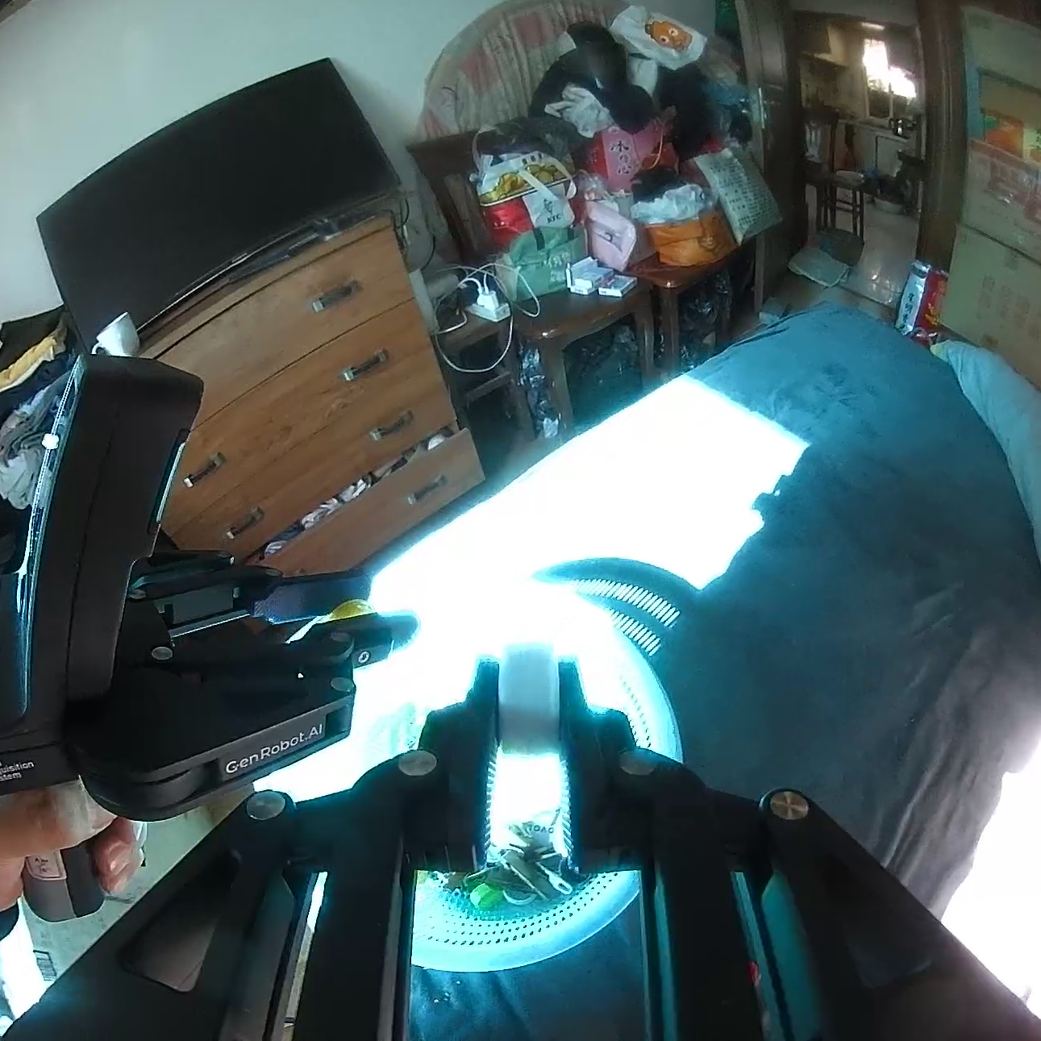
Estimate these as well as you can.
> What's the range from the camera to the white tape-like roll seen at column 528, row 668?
10.9 centimetres.
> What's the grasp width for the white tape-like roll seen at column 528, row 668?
1.3 centimetres.
